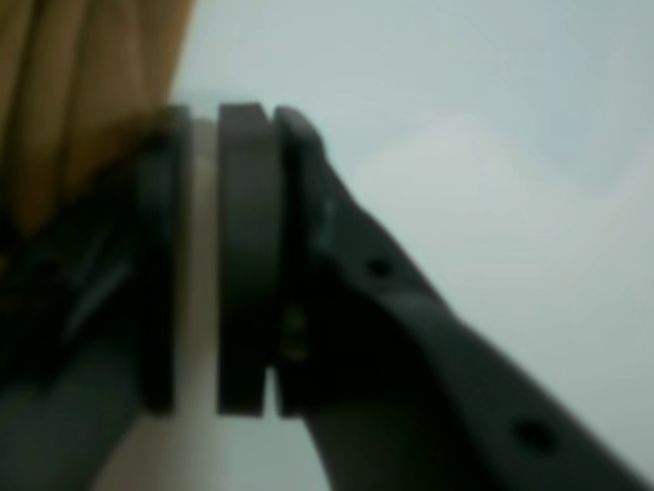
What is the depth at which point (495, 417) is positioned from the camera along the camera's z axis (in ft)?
0.22

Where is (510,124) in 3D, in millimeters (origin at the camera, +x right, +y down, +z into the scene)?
(27, -19, 113)

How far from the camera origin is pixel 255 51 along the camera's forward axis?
0.400 feet

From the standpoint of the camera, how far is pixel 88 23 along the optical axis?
11.4 cm

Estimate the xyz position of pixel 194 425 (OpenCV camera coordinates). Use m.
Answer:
(-0.024, 0.032, 0.130)

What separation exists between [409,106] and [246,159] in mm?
33

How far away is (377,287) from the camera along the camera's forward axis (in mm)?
83

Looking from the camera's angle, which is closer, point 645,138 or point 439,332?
point 439,332

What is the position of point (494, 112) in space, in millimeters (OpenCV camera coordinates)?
(25, -21, 113)

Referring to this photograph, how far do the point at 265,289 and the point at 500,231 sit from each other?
1.59 inches

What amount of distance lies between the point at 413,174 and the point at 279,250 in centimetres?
3.3

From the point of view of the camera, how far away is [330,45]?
0.12m

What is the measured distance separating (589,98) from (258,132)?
0.05 metres

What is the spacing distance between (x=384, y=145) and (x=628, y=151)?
3.5 cm

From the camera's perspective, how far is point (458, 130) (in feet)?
0.38

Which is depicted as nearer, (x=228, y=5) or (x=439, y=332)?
(x=439, y=332)

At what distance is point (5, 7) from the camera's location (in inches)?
4.34

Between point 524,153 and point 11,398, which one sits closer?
point 11,398

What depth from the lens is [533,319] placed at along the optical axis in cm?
11.4

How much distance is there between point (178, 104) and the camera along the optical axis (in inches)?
4.79
